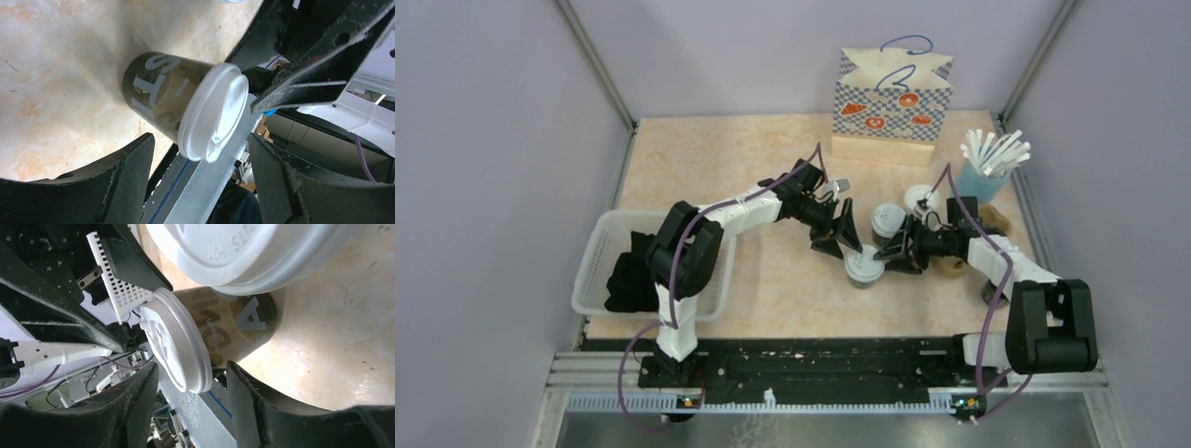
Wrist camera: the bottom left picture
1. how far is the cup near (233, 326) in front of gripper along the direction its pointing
Around 1.7 centimeters
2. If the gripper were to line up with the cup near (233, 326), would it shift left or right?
Right
